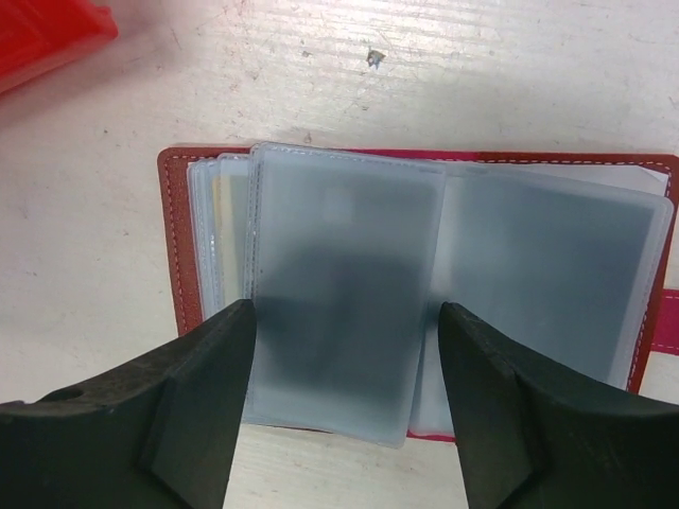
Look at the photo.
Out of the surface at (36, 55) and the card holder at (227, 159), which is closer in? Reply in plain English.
Out of the surface at (36, 55) and the card holder at (227, 159), closest to the camera is the surface at (36, 55).

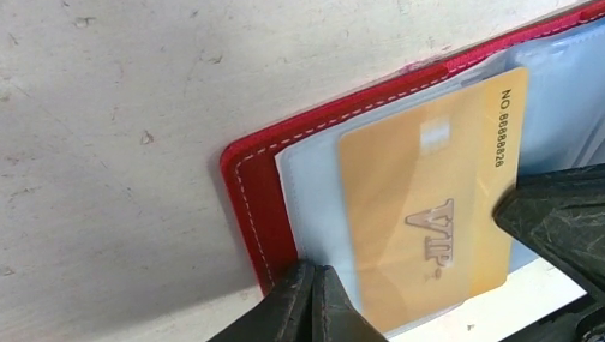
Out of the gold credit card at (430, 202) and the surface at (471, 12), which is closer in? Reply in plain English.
Out of the gold credit card at (430, 202) and the surface at (471, 12), closest to the camera is the surface at (471, 12).

